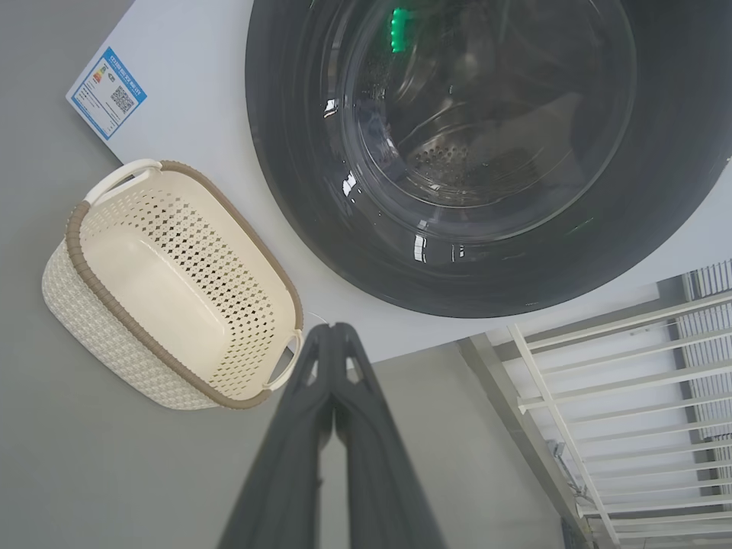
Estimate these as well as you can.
grip width for the blue label sticker @ (107, 97) (mm): 71
the blue label sticker @ (107, 97)-the cream basket @ (168, 290) closer to camera: blue label sticker
